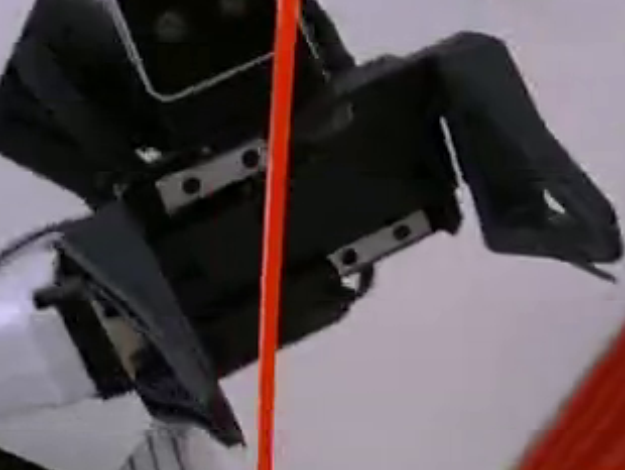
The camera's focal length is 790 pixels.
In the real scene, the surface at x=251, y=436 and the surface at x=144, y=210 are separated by 63.8 cm, point to point.
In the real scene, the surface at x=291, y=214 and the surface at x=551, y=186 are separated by 8.1 cm, point to point.
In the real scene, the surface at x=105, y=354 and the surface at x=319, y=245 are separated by 12.4 cm, point to point.
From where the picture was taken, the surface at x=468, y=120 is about 22.7 cm away.
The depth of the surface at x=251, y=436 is 83.5 cm.
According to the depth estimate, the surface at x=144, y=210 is 23.6 cm from the camera.
